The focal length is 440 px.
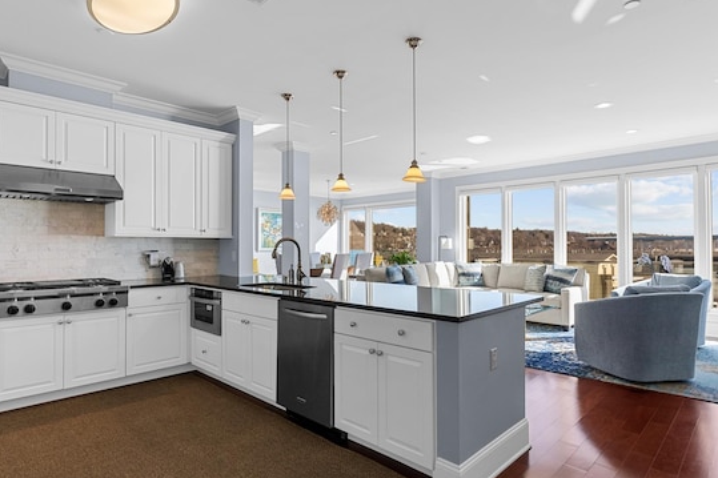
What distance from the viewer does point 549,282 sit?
6865 mm

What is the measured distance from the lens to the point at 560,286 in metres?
6.70

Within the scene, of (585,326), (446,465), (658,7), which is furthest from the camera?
(585,326)

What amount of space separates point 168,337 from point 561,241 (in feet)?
20.9

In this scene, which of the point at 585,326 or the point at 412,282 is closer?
the point at 585,326

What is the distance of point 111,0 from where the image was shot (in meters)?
2.00

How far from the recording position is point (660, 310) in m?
3.75

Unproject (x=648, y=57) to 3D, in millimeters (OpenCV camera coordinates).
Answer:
(2312, -1444, 3573)

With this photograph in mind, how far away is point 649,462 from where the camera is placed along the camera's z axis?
2.44m

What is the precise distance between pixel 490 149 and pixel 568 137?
3.65 feet

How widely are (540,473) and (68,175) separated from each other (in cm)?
401

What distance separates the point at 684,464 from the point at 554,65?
9.87 feet

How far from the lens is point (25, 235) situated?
3.77 m

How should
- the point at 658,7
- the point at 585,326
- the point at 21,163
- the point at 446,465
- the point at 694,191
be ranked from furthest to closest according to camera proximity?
1. the point at 694,191
2. the point at 585,326
3. the point at 21,163
4. the point at 658,7
5. the point at 446,465

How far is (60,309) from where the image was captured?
11.0ft

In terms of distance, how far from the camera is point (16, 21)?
299cm

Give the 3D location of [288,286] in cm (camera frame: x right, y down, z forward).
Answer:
(-56, 39, 352)

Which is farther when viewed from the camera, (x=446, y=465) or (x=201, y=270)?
(x=201, y=270)

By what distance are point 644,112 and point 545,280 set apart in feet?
9.40

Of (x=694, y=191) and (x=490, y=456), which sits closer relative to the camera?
(x=490, y=456)

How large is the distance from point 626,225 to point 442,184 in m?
3.41

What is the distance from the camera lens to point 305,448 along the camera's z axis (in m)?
2.63

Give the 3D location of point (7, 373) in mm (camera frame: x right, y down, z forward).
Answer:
(-2552, 979, 3173)
